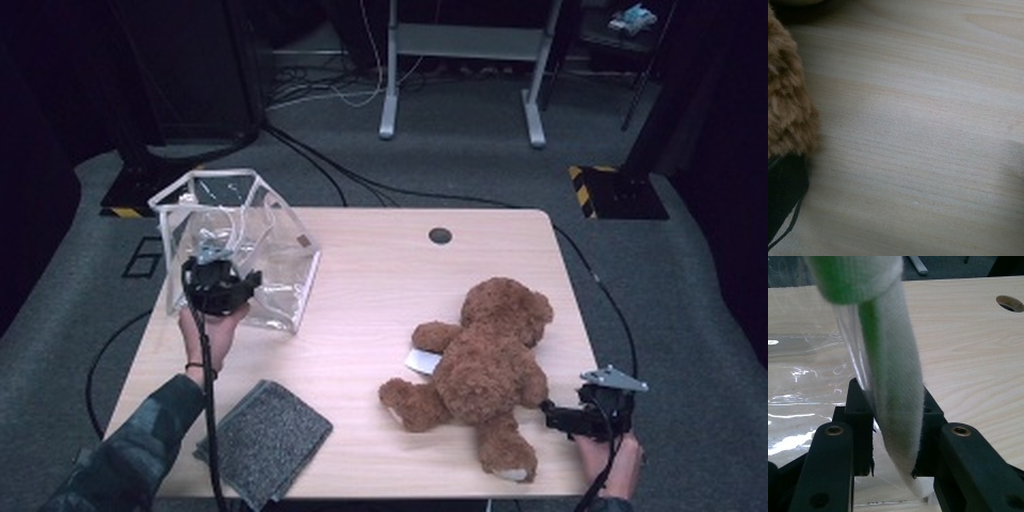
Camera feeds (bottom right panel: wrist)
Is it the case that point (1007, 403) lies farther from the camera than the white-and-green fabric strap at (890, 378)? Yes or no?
yes

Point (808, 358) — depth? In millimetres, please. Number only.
257

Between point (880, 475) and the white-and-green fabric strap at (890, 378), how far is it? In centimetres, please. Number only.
15.6

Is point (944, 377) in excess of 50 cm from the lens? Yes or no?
no

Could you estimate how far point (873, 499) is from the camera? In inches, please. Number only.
7.3

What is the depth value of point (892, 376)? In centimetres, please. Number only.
6.5

